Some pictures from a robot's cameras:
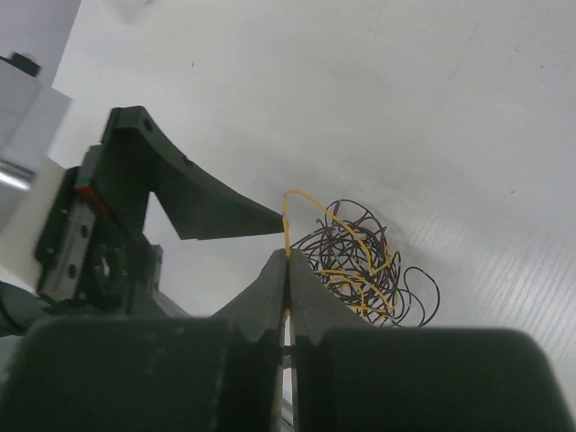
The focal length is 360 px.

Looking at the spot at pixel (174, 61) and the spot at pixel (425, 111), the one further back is the spot at pixel (174, 61).
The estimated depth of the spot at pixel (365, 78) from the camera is 34.5 cm.
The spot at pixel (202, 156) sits 42.8 cm from the camera.
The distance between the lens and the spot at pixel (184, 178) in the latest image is 20.9 cm.
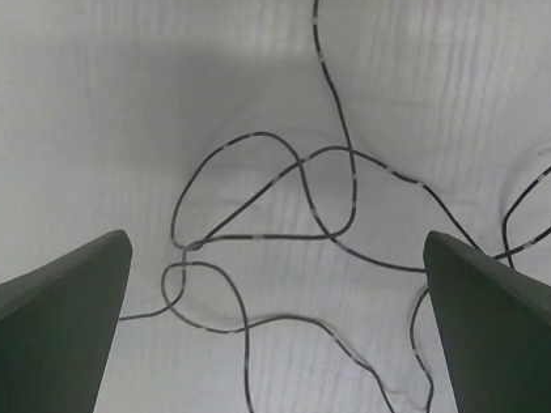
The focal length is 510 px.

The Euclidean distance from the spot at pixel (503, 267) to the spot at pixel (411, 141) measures 8.4 cm.
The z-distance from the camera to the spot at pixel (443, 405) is 22.8 cm.
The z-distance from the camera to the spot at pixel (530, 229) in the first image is 27.1 cm.
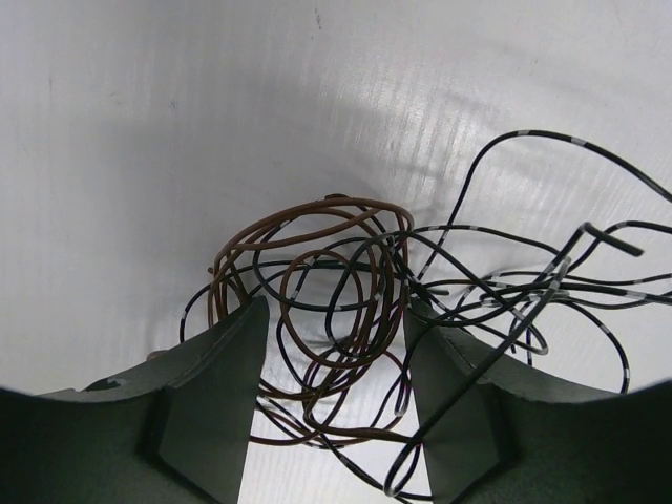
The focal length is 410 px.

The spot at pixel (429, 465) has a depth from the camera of 11.1 cm.
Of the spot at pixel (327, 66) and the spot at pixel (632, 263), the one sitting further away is the spot at pixel (632, 263).
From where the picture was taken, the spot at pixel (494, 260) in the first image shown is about 28.0 cm away.
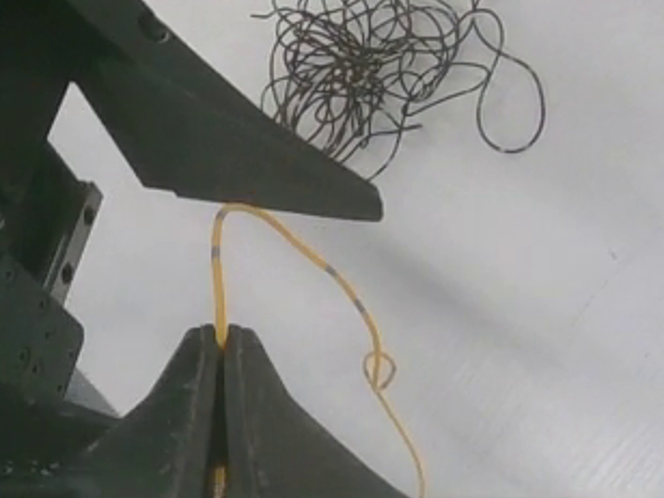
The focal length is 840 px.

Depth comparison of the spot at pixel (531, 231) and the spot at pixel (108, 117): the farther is the spot at pixel (531, 231).
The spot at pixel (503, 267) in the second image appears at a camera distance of 11.2 cm.
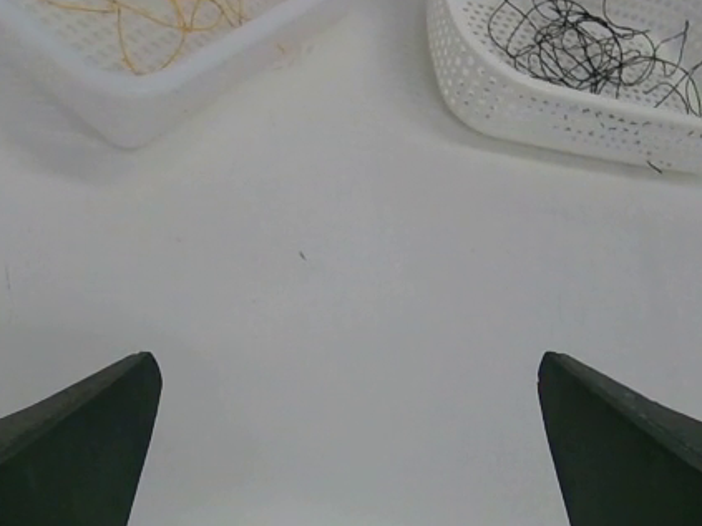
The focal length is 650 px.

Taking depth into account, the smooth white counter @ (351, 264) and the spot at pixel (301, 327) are 6.3 cm apart.
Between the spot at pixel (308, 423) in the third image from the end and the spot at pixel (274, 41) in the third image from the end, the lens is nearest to the spot at pixel (274, 41) in the third image from the end.
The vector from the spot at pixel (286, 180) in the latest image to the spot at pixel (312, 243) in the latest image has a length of 5.6 cm.
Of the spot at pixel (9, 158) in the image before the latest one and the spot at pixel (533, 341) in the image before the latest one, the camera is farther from the spot at pixel (533, 341) in the image before the latest one.
